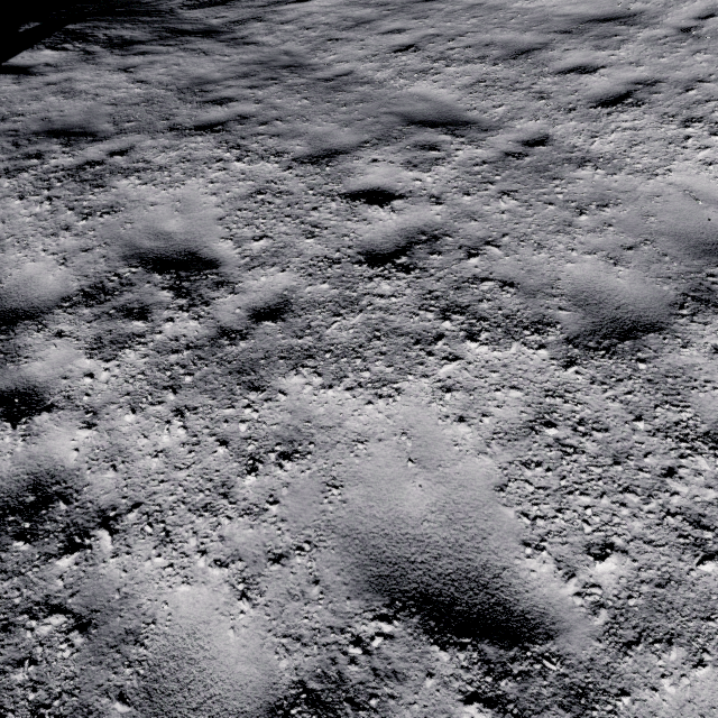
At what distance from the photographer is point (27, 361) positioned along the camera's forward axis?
3.42m

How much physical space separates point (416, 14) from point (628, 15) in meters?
4.15

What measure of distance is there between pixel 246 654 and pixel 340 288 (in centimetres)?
290

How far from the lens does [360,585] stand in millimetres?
2270

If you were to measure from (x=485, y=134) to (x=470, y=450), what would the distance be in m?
4.45

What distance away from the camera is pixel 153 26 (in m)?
9.66

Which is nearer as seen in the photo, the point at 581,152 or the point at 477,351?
the point at 477,351

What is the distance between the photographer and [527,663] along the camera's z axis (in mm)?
2010

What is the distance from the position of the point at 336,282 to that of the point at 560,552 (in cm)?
286

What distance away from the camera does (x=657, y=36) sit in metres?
5.58

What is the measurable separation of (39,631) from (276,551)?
1.53 meters

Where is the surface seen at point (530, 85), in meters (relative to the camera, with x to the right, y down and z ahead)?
(2.60, -4.14, 5.45)

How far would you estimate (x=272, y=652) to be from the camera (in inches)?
84.3

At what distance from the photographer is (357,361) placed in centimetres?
310

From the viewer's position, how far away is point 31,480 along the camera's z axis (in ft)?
9.18

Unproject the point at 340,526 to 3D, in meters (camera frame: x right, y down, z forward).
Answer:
(-0.13, 1.14, 2.45)

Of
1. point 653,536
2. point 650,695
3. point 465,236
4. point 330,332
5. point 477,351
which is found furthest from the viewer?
point 465,236

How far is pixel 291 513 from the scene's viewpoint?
2.52m

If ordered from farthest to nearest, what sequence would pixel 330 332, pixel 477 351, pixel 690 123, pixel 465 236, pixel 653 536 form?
pixel 690 123
pixel 465 236
pixel 330 332
pixel 477 351
pixel 653 536

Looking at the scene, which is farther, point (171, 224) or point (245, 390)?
point (171, 224)

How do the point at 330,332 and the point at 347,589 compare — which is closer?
the point at 347,589

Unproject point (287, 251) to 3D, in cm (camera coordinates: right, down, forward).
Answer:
(-78, -118, 395)

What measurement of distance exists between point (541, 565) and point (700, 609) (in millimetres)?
852
